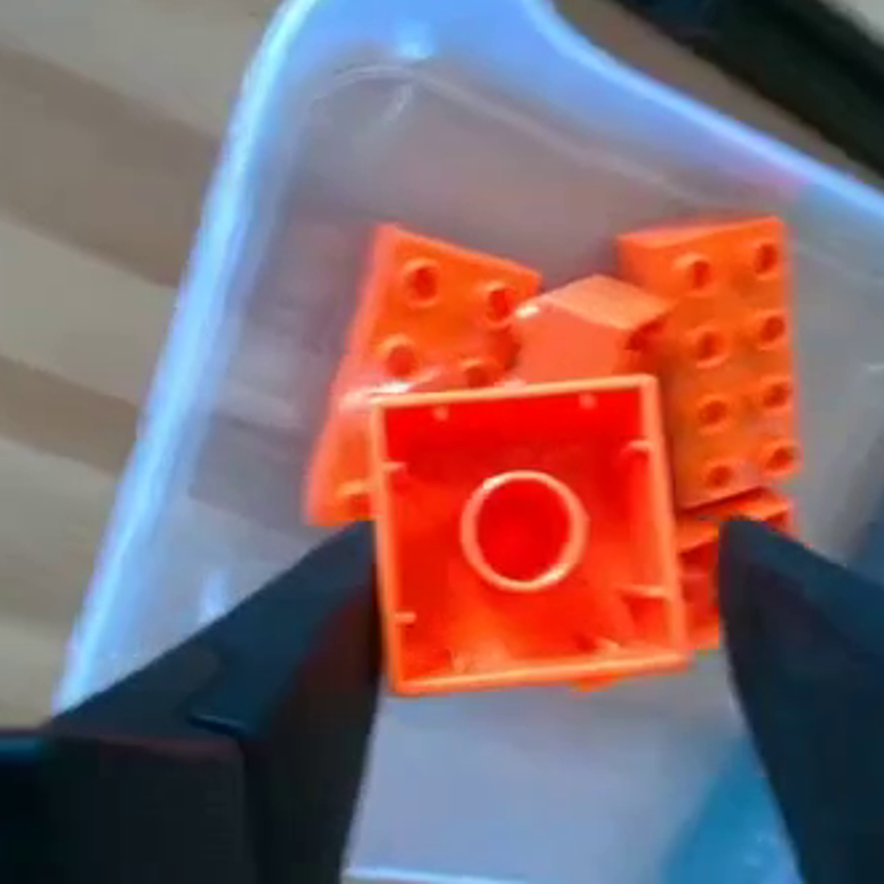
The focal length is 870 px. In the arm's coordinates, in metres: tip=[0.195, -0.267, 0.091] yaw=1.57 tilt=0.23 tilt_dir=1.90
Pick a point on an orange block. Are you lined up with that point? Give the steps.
Orange block: pixel (442, 297)
Going straight down, the gripper lands at: (563, 550)
Offset right in the picture ≈ -0.002 m
Offset up in the picture ≈ 0.020 m
Picture right, in the arm's axes = (cos(yaw), sin(yaw)) = (cos(1.57), sin(1.57)) = (0.001, 1.000)
Picture up, in the arm's axes = (-sin(yaw), cos(yaw)) = (-1.000, 0.001)
Move = offset right * picture right + offset up * picture up = -0.002 * (0.001, 1.000) + 0.020 * (-1.000, 0.001) = (-0.020, -0.002) m
New position = tip + move = (0.195, -0.267) + (-0.020, -0.002) = (0.175, -0.269) m
Length of the move = sqrt((-0.020)^2 + (-0.002)^2) = 0.02010 m
Lined up (within 0.02 m)? 0.02010 >= 0.02, so no
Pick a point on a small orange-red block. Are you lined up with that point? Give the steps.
Small orange-red block: pixel (714, 268)
Going straight down, the gripper lands at: (563, 550)
Offset right in the picture ≈ 0.057 m
Offset up in the picture ≈ 0.025 m
Picture right, in the arm's axes = (cos(yaw), sin(yaw)) = (cos(1.57), sin(1.57)) = (0.001, 1.000)
Picture up, in the arm's axes = (-sin(yaw), cos(yaw)) = (-1.000, 0.001)
Move = offset right * picture right + offset up * picture up = 0.057 * (0.001, 1.000) + 0.025 * (-1.000, 0.001) = (-0.025, 0.057) m
New position = tip + move = (0.195, -0.267) + (-0.025, 0.057) = (0.170, -0.210) m
Length of the move = sqrt((-0.025)^2 + 0.057^2) = 0.062 m
Lined up (within 0.02 m)? 0.062 >= 0.02, so no
